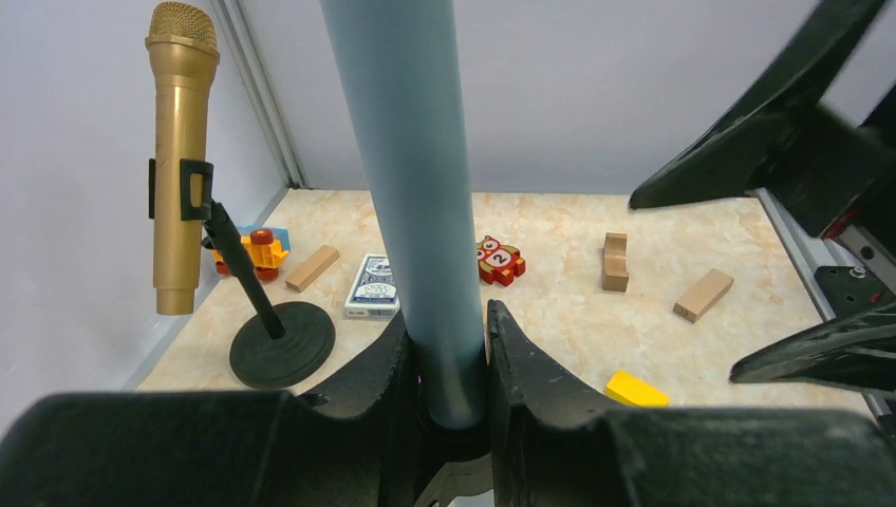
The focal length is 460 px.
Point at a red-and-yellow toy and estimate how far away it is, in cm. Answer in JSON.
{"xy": [502, 264], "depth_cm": 54.5}
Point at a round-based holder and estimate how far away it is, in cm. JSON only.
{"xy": [272, 363], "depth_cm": 47.0}
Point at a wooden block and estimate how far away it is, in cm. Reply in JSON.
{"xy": [707, 290], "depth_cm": 49.0}
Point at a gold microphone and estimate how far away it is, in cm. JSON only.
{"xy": [182, 48], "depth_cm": 32.5}
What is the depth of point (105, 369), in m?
0.485
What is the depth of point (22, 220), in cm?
40.7
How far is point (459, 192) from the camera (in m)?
0.086
